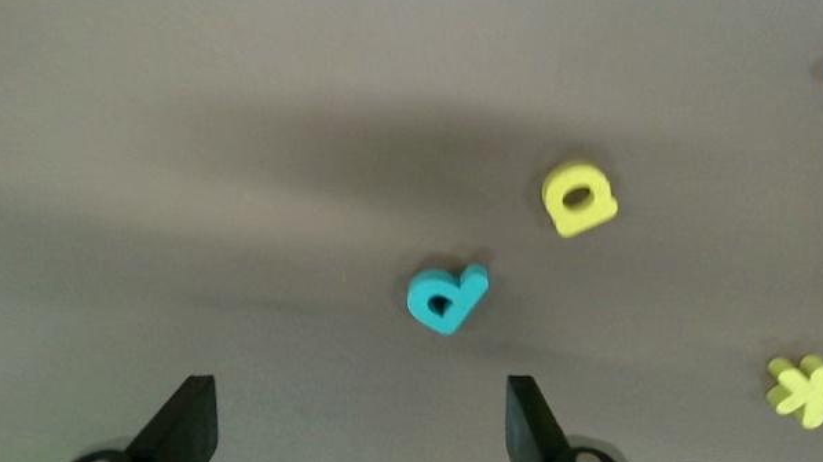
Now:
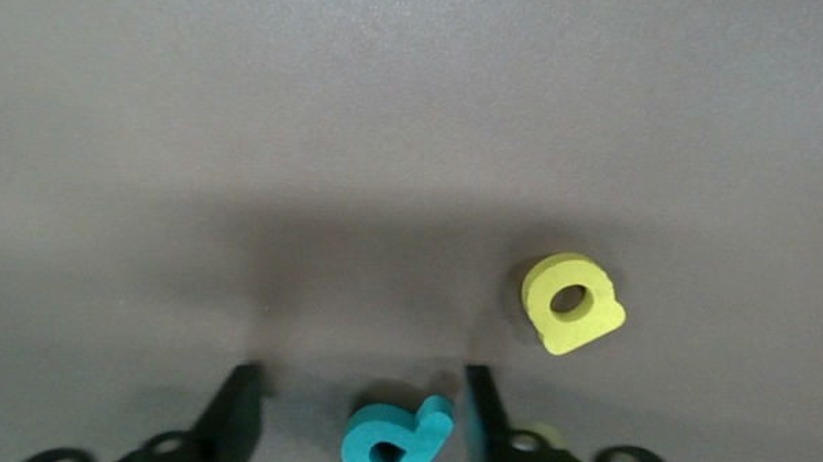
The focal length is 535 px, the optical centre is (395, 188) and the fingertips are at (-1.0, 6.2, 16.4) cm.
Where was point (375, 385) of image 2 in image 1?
[431, 255]
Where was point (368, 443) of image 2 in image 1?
[425, 296]
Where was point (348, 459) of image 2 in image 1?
[412, 307]
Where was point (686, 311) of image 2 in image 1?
[665, 205]
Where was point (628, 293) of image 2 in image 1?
[621, 190]
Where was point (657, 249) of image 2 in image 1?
[645, 156]
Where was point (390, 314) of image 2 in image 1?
[441, 204]
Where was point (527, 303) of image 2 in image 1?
[545, 198]
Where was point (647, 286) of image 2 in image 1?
[636, 185]
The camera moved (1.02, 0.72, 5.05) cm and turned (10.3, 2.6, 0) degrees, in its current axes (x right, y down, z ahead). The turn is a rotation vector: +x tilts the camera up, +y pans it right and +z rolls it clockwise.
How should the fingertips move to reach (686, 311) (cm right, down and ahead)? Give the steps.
Match in image 1: (665, 205)
Lens distortion: small
Without the rotation = (665, 205) rotated by (-10.3, -2.6, 0) degrees = (641, 301)
Parallax in x = 641 - 686 = -45 px
Pixels from centre = 641 - 395 = 246 px
Depth = (focal length * move right - pixels from centre * move ahead) / parallax = (535 * 1.02 - 246 * 5.05) / (-45) = (545.7 - 1242.3) / (-45) = -696.6 / (-45) = 15.5 cm
Right of the camera = (x - centre x) * depth / focal length = (686 - 395) * 15.5 / 535 = 8.4 cm
Down from the camera = (y - centre y) * depth / focal length = (311 - 188) * 15.5 / 535 = 3.6 cm
From the fingertips = (right, down, depth) - fingertips = (8.4, 3.6, 15.5) - (-1.0, 6.2, 16.4) = (9.4, -2.6, -0.9) cm
Would closing now pinch that exact spot? no
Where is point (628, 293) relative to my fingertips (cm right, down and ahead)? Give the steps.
Match in image 1: (621, 190)
Lens distortion: small
Without the rotation = (621, 190) rotated by (-10.3, -2.6, 0) degrees = (596, 286)
Parallax in x = 596 - 628 = -32 px
Pixels from centre = 596 - 395 = 201 px
Depth = (focal length * move right - pixels from centre * move ahead) / parallax = (535 * 1.02 - 201 * 5.05) / (-32) = (545.7 - 1015.05) / (-32) = -469.35 / (-32) = 14.7 cm
Right of the camera = (x - centre x) * depth / focal length = (628 - 395) * 14.7 / 535 = 6.4 cm
Down from the camera = (y - centre y) * depth / focal length = (293 - 188) * 14.7 / 535 = 2.9 cm
From the fingertips = (right, down, depth) - fingertips = (6.4, 2.9, 14.7) - (-1.0, 6.2, 16.4) = (7.4, -3.3, -1.7) cm
Would closing now pinch that exact spot? no
